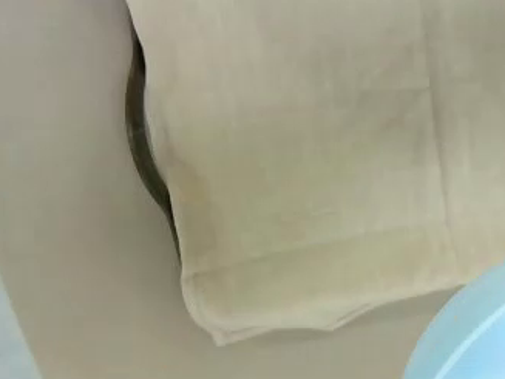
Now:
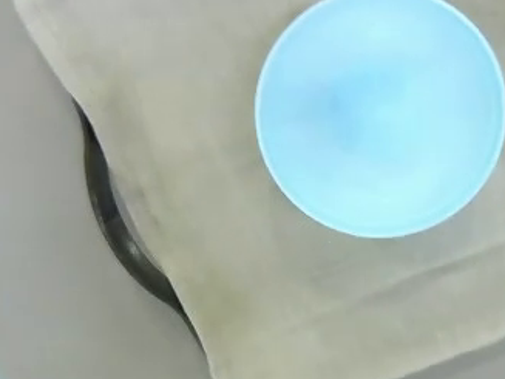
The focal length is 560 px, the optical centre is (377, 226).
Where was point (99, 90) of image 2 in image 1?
[157, 36]
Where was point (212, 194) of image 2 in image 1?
[220, 136]
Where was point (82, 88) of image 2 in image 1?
[146, 31]
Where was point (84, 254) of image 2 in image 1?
[103, 160]
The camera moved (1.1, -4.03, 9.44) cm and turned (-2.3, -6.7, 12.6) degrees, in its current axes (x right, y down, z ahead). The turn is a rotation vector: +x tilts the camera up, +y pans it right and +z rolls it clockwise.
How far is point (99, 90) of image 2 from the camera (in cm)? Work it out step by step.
In image 1: (157, 36)
Lens distortion: too large to triangulate
Depth ≈ 26.1 cm
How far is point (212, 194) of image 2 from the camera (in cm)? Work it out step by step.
In image 1: (220, 136)
Lens distortion: too large to triangulate
Depth ≈ 29.6 cm
